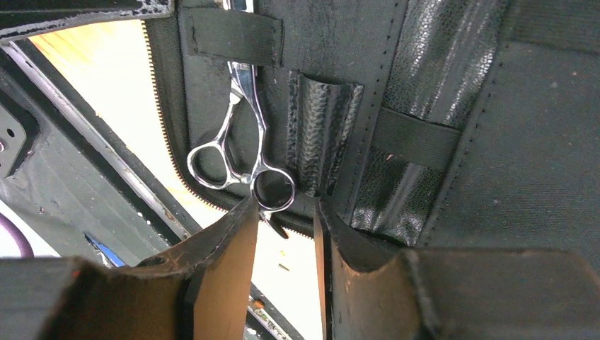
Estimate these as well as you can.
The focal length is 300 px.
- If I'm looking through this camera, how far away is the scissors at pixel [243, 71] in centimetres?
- Seen from the camera, the scissors at pixel [243, 71] lies at a depth of 12.5 centimetres.
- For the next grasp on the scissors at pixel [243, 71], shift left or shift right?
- Aligning the TCP with the scissors at pixel [243, 71] requires a shift to the left.
